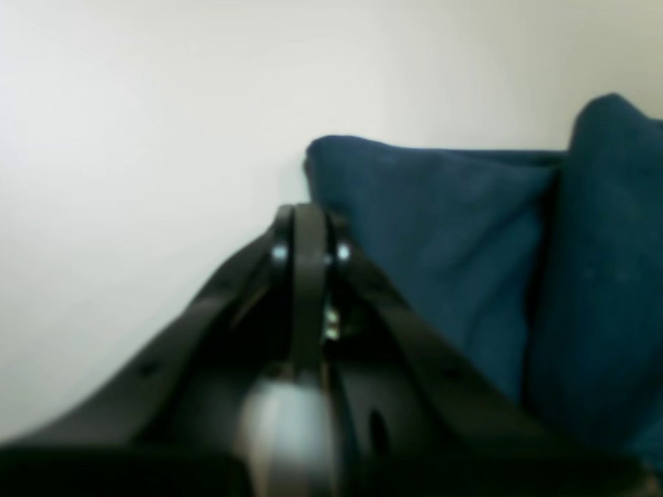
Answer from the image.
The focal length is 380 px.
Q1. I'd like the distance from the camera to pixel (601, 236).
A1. Looks like 17.0 centimeters.

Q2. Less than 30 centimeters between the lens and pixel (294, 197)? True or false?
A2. True

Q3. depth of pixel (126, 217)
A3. Around 11.4 centimeters.

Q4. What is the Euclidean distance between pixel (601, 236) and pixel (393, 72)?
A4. I get 11.4 centimeters.

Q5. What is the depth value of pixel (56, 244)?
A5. 10.5 centimeters from the camera.

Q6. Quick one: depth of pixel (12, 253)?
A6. 10.0 centimeters or so.

